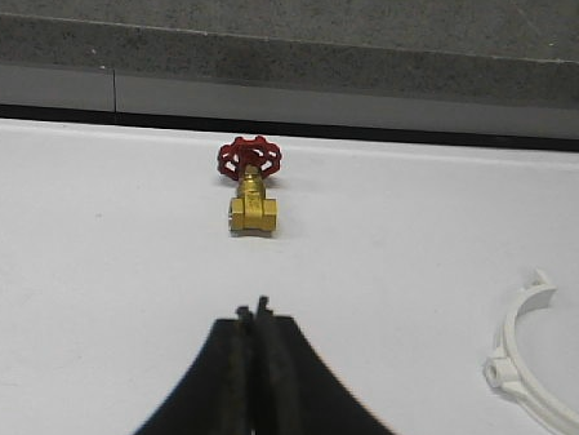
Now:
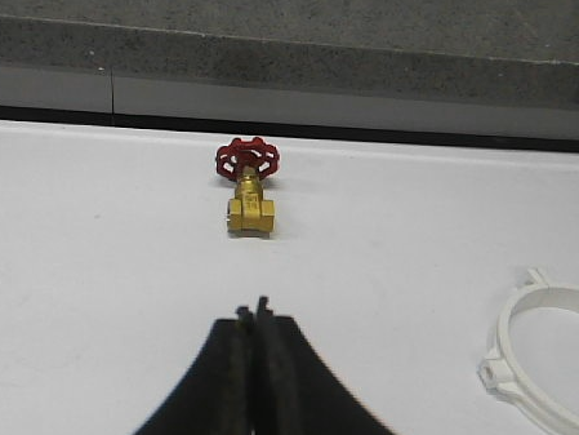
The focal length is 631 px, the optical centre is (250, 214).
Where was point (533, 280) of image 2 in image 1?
[541, 281]
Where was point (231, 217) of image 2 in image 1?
[233, 216]
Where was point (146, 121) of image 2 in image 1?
[148, 120]
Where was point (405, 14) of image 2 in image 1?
[408, 13]
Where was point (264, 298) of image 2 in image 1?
[265, 298]
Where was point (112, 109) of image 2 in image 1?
[115, 107]
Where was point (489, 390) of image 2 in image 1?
[493, 389]
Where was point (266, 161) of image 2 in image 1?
[268, 161]
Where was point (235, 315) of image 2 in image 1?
[235, 315]
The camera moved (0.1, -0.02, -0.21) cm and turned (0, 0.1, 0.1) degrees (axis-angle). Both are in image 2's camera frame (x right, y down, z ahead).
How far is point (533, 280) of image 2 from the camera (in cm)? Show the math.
Match in image 1: (541, 281)
Lens distortion: small
Corrected for the turn = (541, 281) rotated by (0, -0.1, -0.1) degrees = (540, 280)
Parallax in x = 540 - 533 = 7 px, too small to triangulate
Depth ≈ 47.7 cm
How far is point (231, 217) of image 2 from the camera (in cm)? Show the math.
Match in image 1: (233, 216)
Lens distortion: small
Corrected for the turn = (233, 216) rotated by (0, -0.1, -0.1) degrees = (232, 216)
Parallax in x = 232 - 231 = 1 px, too small to triangulate
Depth ≈ 47.5 cm
